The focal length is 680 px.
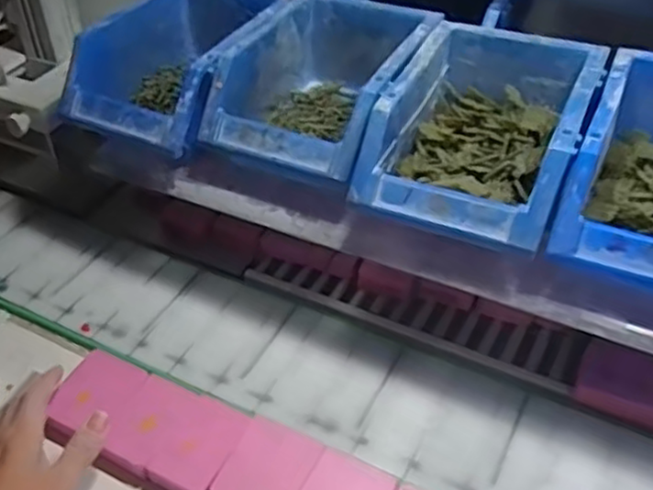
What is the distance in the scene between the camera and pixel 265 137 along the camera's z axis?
492mm

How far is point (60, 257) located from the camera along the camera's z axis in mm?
599

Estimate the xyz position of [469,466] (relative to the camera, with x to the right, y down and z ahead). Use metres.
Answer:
(0.095, 0.149, 0.453)

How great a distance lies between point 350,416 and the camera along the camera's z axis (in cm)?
47.9

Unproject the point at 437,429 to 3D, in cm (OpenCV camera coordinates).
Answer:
(7.7, 13.0, 47.3)

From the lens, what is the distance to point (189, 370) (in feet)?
1.638

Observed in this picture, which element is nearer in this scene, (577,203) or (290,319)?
(577,203)

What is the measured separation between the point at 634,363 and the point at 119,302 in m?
0.401

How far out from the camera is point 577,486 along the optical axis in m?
0.442

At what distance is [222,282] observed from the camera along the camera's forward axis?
58.0cm

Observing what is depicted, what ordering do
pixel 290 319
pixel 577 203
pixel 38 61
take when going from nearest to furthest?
pixel 577 203
pixel 290 319
pixel 38 61

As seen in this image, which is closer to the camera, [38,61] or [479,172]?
[479,172]

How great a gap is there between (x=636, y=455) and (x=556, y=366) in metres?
0.087

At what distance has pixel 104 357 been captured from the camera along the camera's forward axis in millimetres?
499

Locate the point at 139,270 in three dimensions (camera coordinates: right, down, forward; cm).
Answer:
(-16.6, 2.3, 58.8)

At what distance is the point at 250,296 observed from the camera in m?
0.568

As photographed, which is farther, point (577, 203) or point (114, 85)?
point (114, 85)

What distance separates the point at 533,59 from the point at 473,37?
0.046m

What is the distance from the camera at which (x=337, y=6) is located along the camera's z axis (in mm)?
583

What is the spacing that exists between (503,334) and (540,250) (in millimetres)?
147

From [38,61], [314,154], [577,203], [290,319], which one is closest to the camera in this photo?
[577,203]

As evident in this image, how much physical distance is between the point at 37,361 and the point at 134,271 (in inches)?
4.59

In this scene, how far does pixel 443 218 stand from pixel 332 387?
150mm
